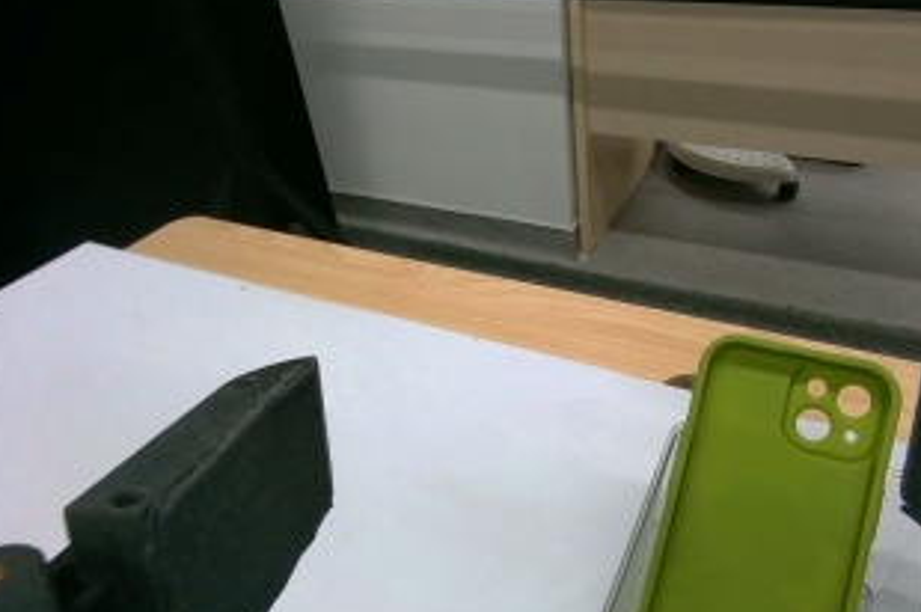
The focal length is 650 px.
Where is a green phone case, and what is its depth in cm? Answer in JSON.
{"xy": [776, 476], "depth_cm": 25.2}
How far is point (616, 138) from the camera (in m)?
1.687
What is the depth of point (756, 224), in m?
1.766
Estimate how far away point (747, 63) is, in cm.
124.3
